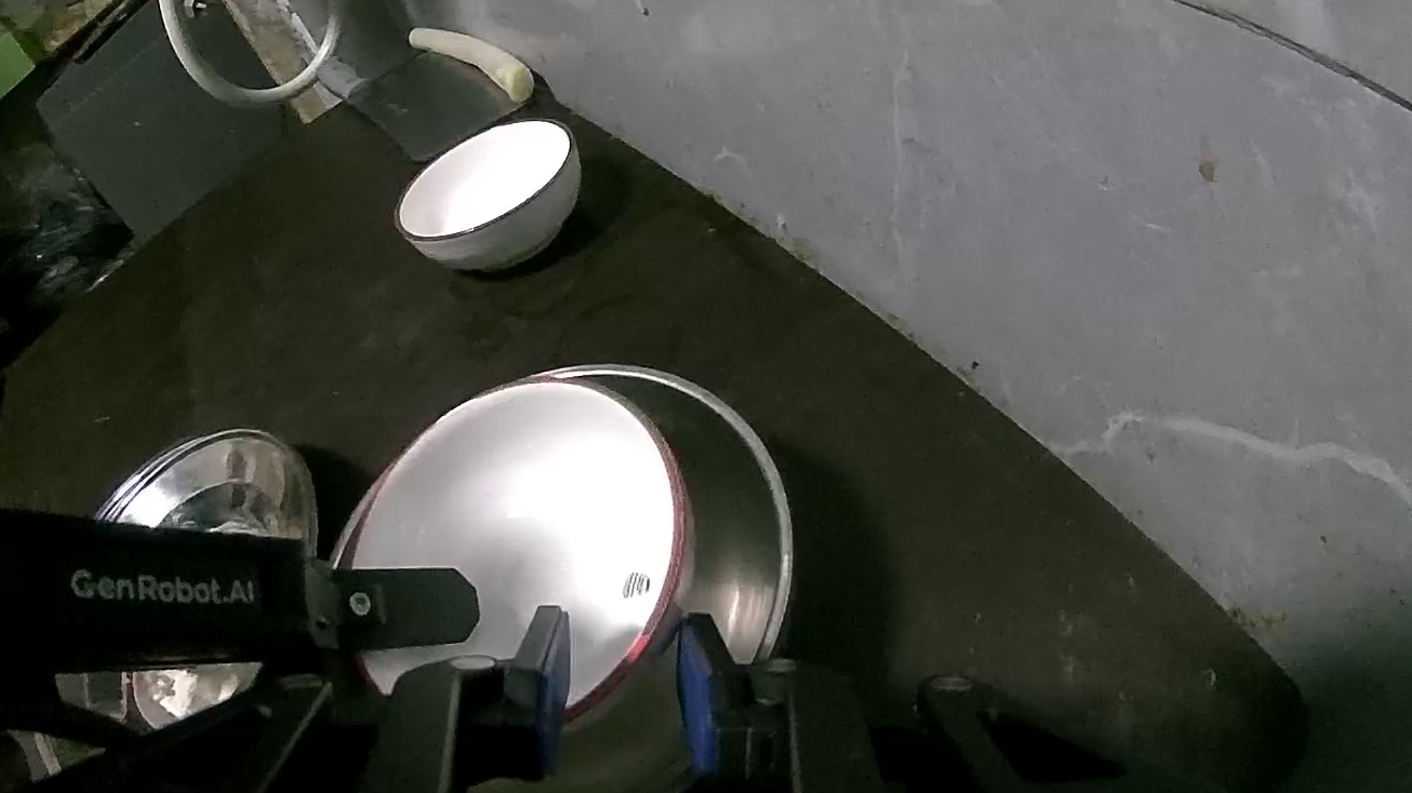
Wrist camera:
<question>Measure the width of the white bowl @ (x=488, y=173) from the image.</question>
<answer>I'd estimate 8.1 centimetres.</answer>
